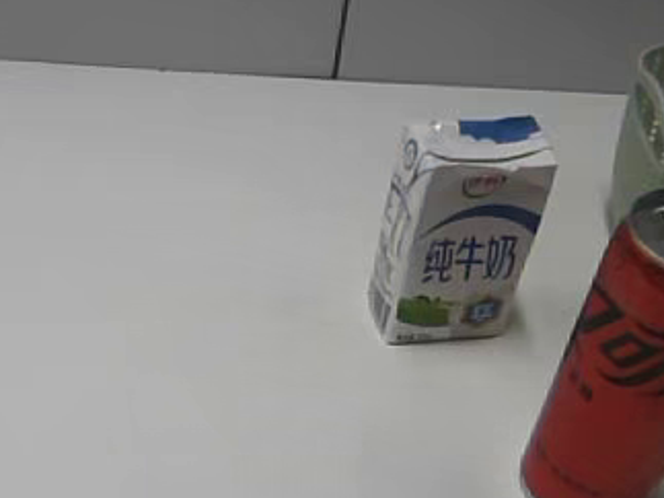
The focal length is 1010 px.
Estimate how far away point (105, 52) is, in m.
0.687
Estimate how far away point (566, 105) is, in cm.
68.7
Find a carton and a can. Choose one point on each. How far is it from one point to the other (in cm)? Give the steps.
Carton: pixel (461, 229), depth ~ 45.4 cm
Can: pixel (644, 365), depth ~ 36.0 cm
Difference across the image ~ 7.6 cm
Depth difference = 45.4 - 36.0 = 9.4 cm
Straight-line distance = sqrt(difference across the image**2 + depth difference**2) = sqrt(7.6**2 + 9.4**2) = 12.1 cm
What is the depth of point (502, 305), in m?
0.489
